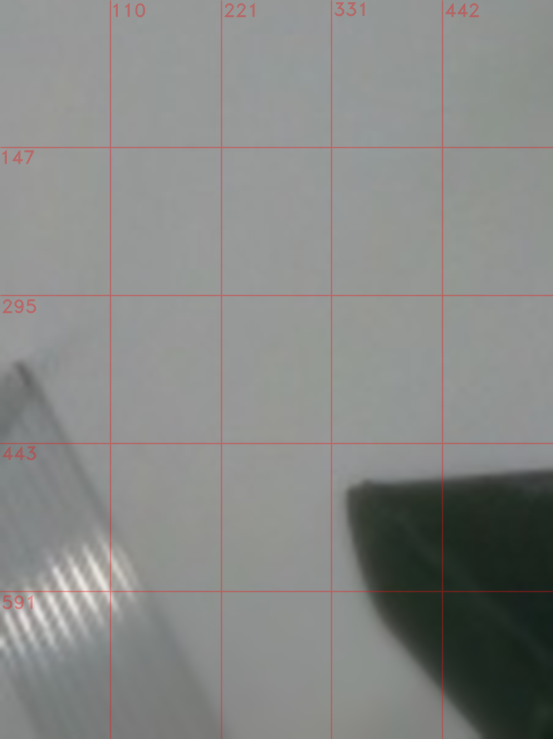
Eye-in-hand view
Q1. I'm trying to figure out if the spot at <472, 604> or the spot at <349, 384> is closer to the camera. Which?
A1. The spot at <472, 604>.

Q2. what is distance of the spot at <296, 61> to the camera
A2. Approx. 26.5 cm.

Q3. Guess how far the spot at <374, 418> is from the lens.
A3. Approx. 27.0 cm.

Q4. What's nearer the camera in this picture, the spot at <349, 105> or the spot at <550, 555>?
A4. The spot at <550, 555>.

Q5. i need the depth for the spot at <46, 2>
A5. Approx. 33.2 cm.

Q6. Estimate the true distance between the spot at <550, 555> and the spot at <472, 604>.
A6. Approx. 0.8 cm.

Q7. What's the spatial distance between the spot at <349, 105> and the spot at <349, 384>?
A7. Approx. 7.0 cm.

